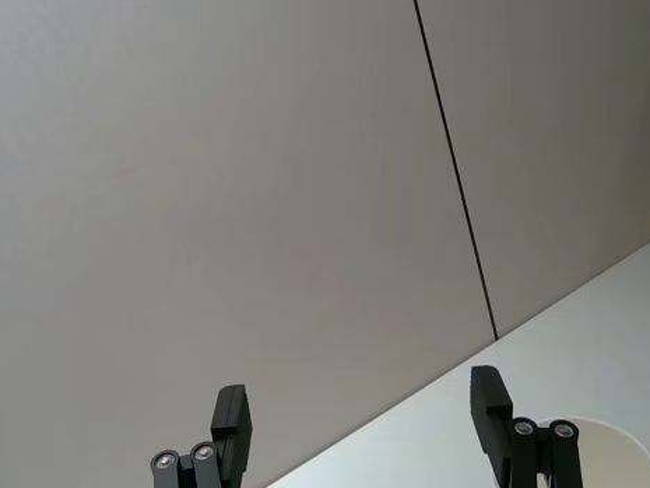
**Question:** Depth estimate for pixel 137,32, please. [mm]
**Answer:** 408 millimetres.

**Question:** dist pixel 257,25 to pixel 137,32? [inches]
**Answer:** 3.8 inches.

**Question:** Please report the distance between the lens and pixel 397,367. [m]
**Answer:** 0.573 metres.

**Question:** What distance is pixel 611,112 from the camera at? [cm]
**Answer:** 65.7 centimetres.

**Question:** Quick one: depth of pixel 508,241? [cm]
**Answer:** 61.6 centimetres.

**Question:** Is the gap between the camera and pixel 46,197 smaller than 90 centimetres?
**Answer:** Yes.

